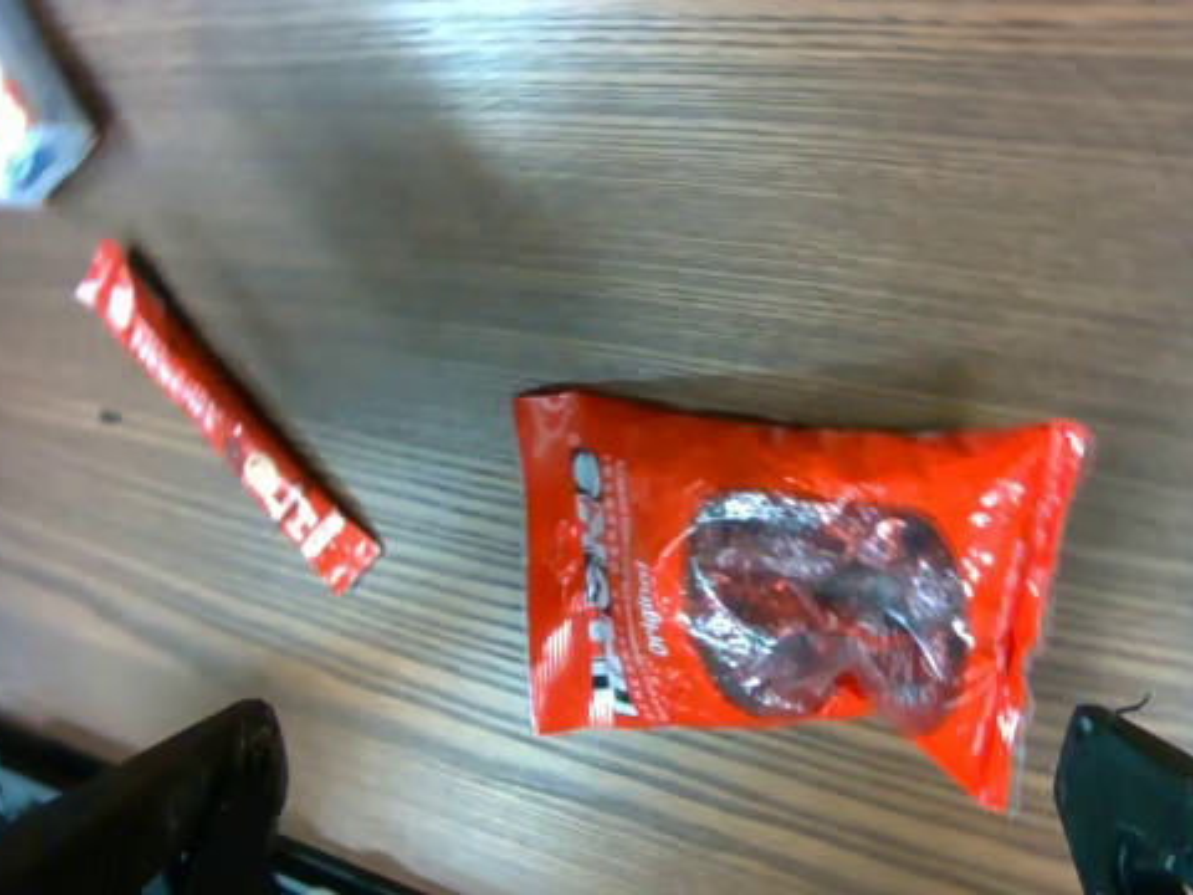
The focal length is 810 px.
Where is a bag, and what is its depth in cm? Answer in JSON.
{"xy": [791, 573], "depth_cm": 20.9}
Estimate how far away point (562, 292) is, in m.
0.245
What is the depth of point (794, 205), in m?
0.212
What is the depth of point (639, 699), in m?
0.252
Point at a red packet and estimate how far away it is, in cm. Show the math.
Position in the image: (118, 294)
Opposite edges: (92, 265), (361, 571)
Size in pixels = √((361 − 92)² + (571 − 265)²) = 407 px
Actual size ≈ 15.6 cm
Depth = focal length × actual size ÷ size in pixels = 810 × 15.6 ÷ 407 = 31.0 cm
